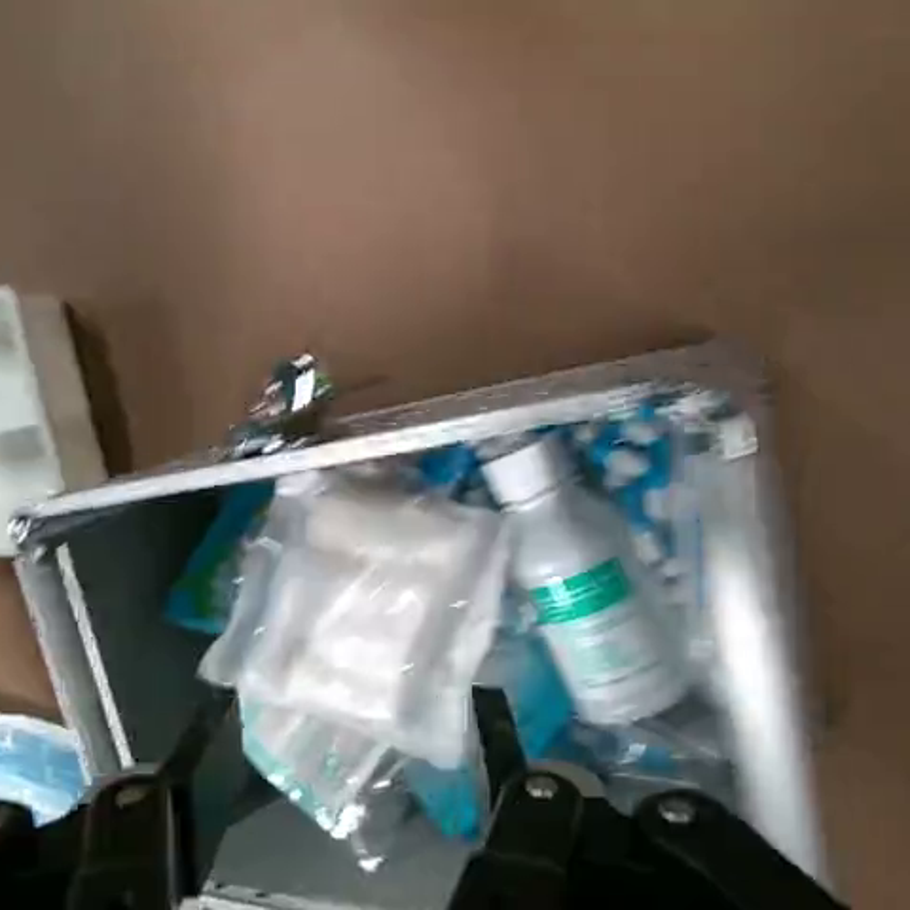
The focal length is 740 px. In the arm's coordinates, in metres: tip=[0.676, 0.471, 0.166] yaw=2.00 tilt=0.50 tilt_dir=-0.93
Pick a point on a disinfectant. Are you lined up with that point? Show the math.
Disinfectant: pixel (588, 607)
Going straight down, the gripper lands at: (525, 555)
Gap right in the picture ≈ 0.022 m
Gap up in the picture ≈ -0.014 m
Picture right, in the arm's axes = (cos(yaw), sin(yaw)) = (cos(2.00), sin(2.00)) = (-0.416, 0.909)
Picture up, in the arm's axes = (-sin(yaw), cos(yaw)) = (-0.909, -0.416)
Move = gap right × picture right + gap up × picture up = 0.022 × (-0.416, 0.909) + (-0.014) × (-0.909, -0.416) = (0.004, 0.026) m
Goal = tip + move = (0.676, 0.471) + (0.004, 0.026) = (0.680, 0.497) m
Distance to move = √(0.004² + 0.026²) = 0.026 m
Lined up (within 0.02 m)? 0.026 ≥ 0.02, so no
